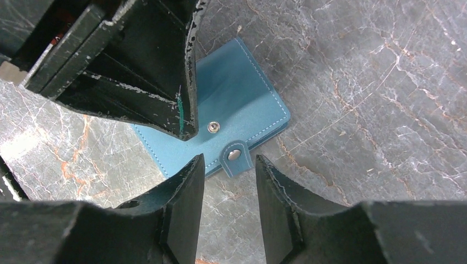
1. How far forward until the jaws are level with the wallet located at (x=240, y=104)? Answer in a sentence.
That'd be 4.5 cm.
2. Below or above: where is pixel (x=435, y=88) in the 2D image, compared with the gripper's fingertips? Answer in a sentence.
Pixel (x=435, y=88) appears above the gripper's fingertips in the 2D image.
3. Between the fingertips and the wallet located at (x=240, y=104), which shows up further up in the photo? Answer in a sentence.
In the photo, the wallet located at (x=240, y=104) appears further up.
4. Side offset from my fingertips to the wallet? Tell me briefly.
0.8 cm right.
